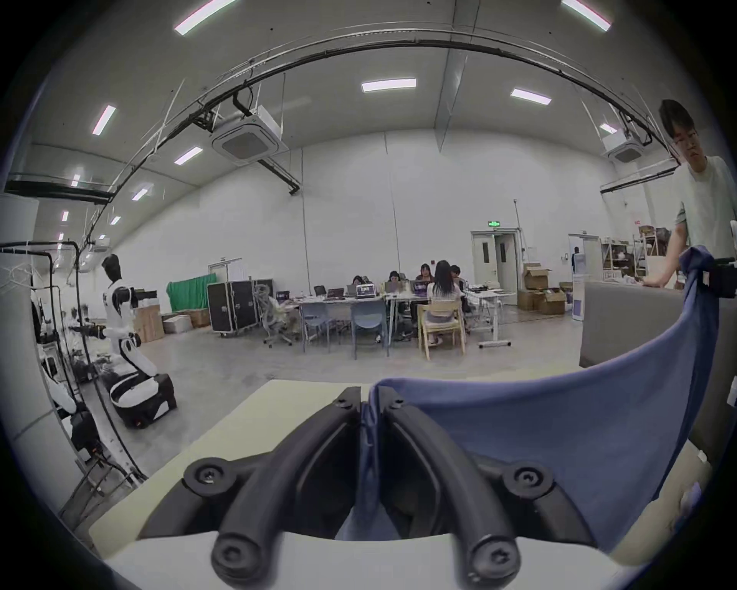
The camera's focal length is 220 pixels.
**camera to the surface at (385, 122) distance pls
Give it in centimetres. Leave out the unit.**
496.8

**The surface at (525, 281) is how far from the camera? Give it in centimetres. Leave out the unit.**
505.6

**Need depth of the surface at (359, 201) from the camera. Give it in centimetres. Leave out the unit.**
568.5

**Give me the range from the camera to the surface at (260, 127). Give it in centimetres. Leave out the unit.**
218.8

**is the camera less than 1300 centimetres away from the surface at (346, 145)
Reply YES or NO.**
YES.

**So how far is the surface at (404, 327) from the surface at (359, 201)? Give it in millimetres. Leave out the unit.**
3633

